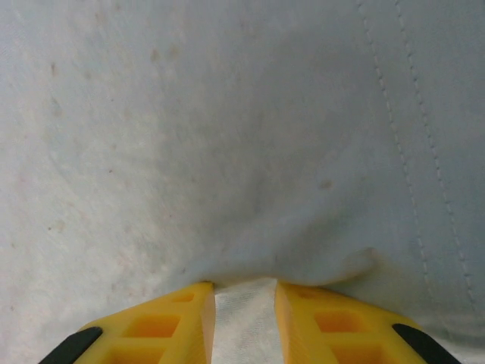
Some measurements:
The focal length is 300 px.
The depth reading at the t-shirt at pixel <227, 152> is 84 millimetres.
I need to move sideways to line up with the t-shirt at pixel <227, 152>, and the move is 5 millimetres to the left.
